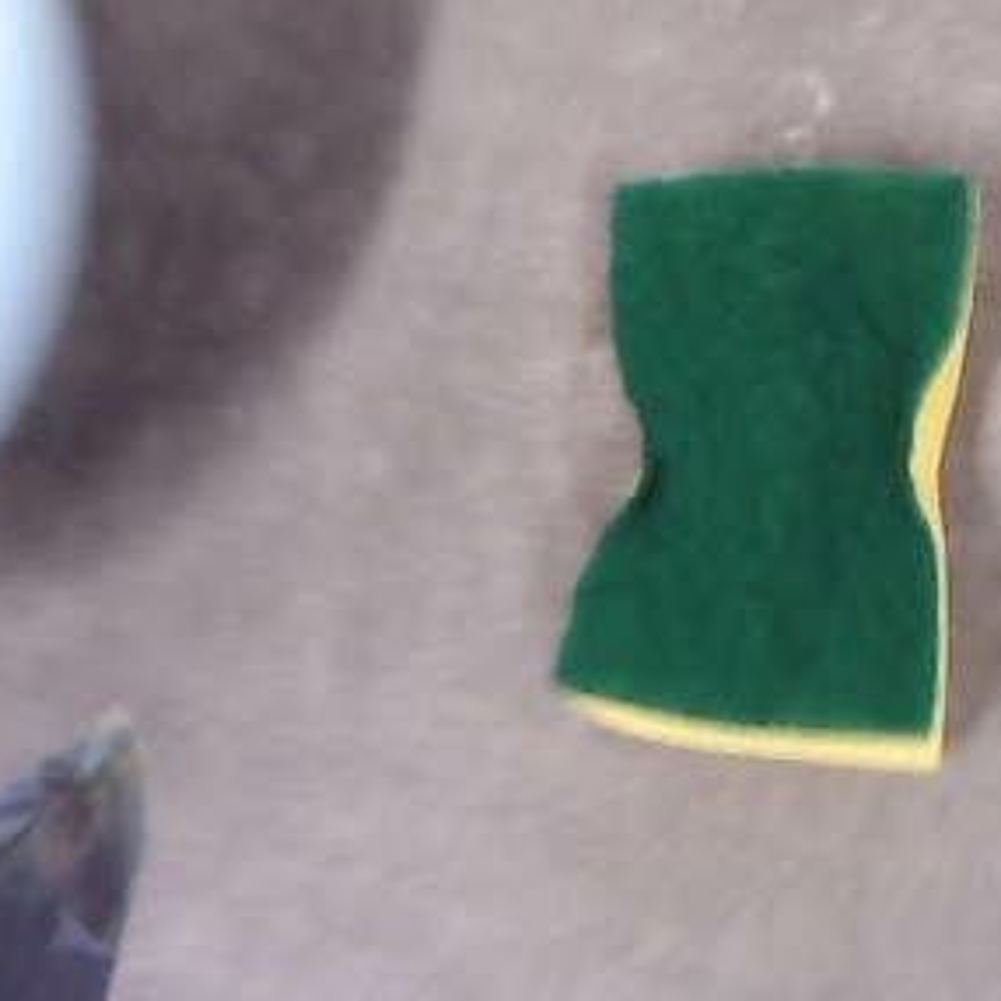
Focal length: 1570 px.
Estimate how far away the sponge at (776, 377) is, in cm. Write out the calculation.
True span ≈ 10.2 cm
Edges: (746, 752), (794, 169)
Span in pixels = √((794 − 746)² + (752 − 169)²) = 585 px
Distance from the camera = focal length × true span / span in pixels = 1570 × 10.2 / 585 = 27.4 cm
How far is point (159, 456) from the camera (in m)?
0.353
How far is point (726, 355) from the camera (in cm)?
27.6
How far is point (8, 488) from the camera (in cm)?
36.4
